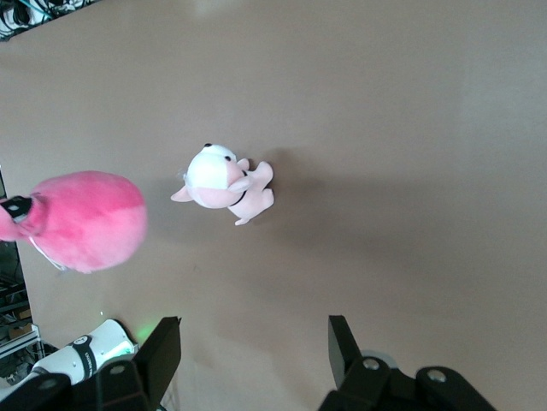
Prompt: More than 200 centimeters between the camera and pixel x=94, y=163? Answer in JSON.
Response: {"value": false}

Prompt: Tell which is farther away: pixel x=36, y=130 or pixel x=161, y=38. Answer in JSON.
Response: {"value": "pixel x=36, y=130"}

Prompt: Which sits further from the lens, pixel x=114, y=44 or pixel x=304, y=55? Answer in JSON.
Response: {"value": "pixel x=114, y=44"}

